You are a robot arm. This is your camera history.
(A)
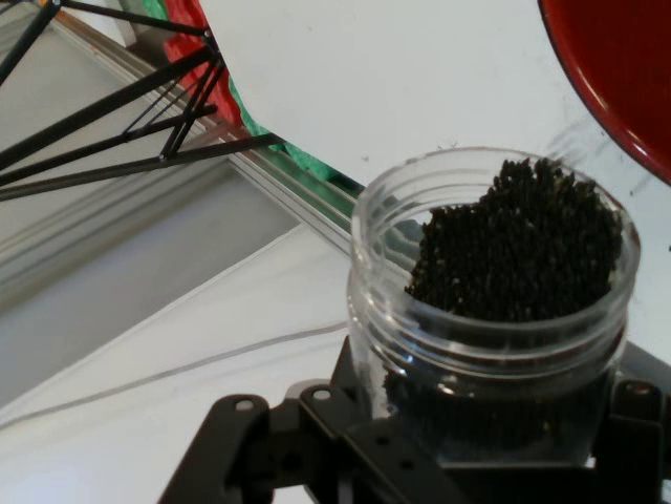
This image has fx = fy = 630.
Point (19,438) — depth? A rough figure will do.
Roughly 0.80 m

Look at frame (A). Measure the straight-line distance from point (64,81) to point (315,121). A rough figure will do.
Roughly 1.26 m

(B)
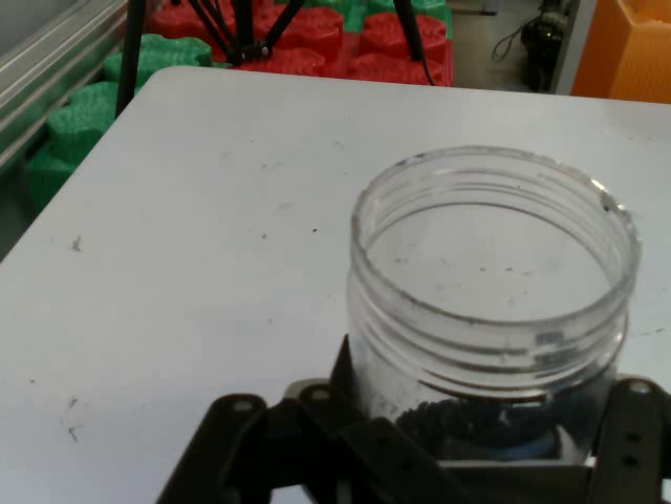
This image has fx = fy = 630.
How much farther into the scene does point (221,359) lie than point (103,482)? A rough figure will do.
Roughly 0.06 m

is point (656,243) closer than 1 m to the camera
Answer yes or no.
Yes

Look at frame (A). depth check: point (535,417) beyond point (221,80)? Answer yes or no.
No

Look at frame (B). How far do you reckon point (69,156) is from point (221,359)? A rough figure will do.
Roughly 0.42 m

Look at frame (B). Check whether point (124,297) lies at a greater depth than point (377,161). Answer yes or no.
No

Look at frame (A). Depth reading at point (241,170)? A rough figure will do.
Roughly 1.13 m

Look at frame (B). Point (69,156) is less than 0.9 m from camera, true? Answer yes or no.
Yes

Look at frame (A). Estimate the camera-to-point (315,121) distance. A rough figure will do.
Roughly 0.65 m

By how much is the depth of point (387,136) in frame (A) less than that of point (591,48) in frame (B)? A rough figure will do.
0.24 m

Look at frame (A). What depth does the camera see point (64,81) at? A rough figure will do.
Roughly 1.66 m

